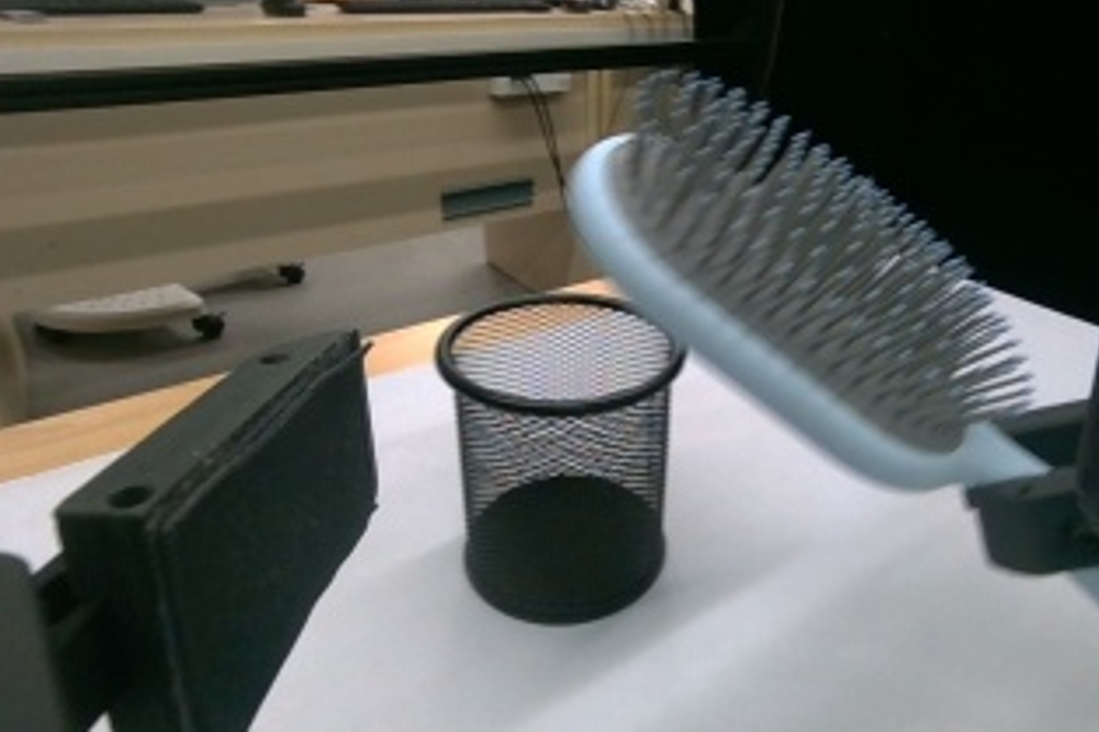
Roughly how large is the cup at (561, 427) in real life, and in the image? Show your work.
True size ≈ 12.5 cm
Endpoints: (561, 295), (561, 621)
Size in pixels = 621 - 295 = 326 px
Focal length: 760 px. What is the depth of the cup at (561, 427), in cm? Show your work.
Depth = focal length × true size / size in pixels = 760 × 12.5 / 326 = 29.1 cm
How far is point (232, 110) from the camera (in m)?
1.26
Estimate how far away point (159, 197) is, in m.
1.25
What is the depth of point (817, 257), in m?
0.17
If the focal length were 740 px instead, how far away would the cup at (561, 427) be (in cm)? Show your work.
Depth = focal length × true size / size in pixels = 740 × 12.5 / 326 = 28.4 cm
